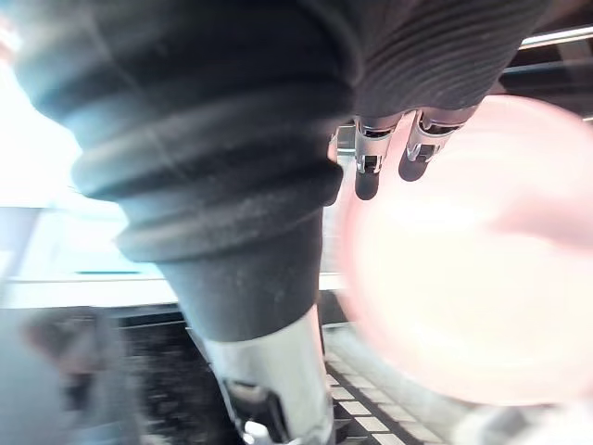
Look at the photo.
Pixel (229,286) vs pixel (311,396): is the first one nearer the camera? Answer yes or no.
Answer: yes
How far does pixel (198,302) lie from the point of view of this shot, in cm?
Answer: about 7.3 centimeters
distance camera pixel (436,65)
Answer in cm.
Answer: about 7.4 centimeters
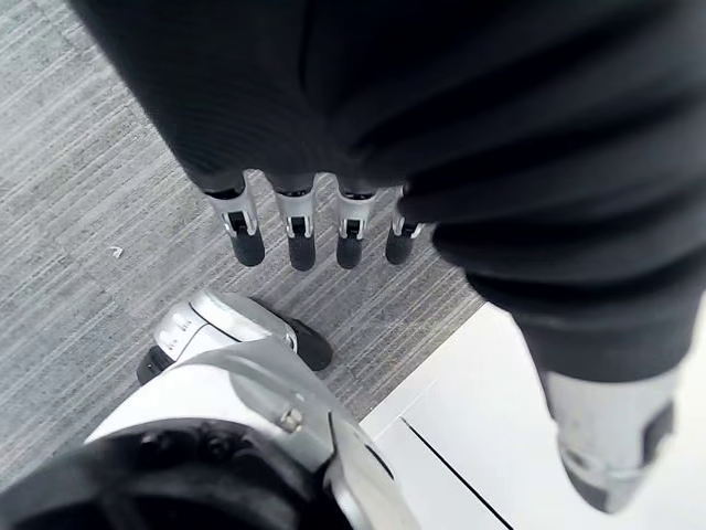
Pixel (371,486) vs the grey floor at pixel (65,221): is the first one nearer the camera? Answer yes or no.
Answer: yes
How far does pixel (49,202) lie from the point of view of this shot, in cm?
Answer: about 52.7 centimeters
distance camera pixel (407,434)
Answer in cm.
Answer: about 49.7 centimeters
